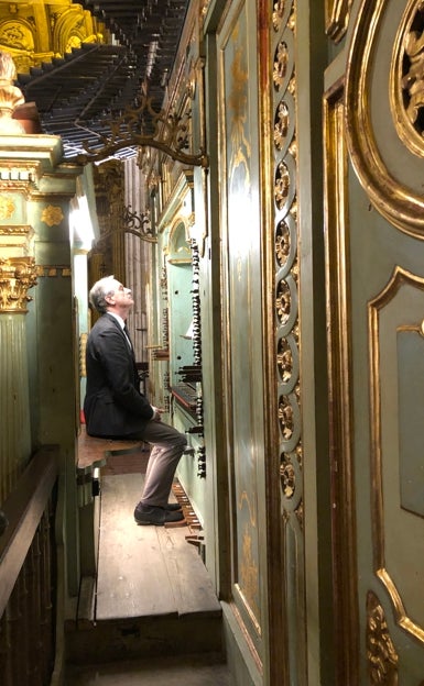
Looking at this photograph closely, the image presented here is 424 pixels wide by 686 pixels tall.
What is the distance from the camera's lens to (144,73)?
5.96m

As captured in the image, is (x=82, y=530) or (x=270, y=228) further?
(x=82, y=530)

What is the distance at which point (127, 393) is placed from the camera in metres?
4.24

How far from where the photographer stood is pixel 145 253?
11156 millimetres

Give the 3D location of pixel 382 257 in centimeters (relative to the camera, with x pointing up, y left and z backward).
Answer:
(18, -36, -140)

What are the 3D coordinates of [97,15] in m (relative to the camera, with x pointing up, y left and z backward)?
(2.42, 0.85, -4.83)

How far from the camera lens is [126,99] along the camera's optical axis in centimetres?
682

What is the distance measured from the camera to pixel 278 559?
7.68 ft

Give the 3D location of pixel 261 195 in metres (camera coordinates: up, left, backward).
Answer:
(0.52, -0.18, -2.32)

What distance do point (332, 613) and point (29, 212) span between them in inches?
102

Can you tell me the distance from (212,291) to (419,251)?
2206mm

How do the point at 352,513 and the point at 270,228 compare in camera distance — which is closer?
the point at 352,513

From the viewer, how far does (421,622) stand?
127 cm

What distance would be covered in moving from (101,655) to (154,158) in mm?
5831

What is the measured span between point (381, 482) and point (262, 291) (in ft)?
3.48

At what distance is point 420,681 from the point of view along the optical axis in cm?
127

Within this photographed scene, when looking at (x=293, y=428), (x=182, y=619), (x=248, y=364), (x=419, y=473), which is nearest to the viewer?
(x=419, y=473)

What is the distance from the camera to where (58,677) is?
2.89m

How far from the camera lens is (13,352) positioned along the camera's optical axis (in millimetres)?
3146

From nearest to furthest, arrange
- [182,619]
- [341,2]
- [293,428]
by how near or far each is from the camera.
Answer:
[341,2] < [293,428] < [182,619]

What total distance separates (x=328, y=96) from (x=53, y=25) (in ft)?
46.4

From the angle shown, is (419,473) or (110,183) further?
(110,183)

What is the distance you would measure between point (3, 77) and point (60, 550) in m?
2.36
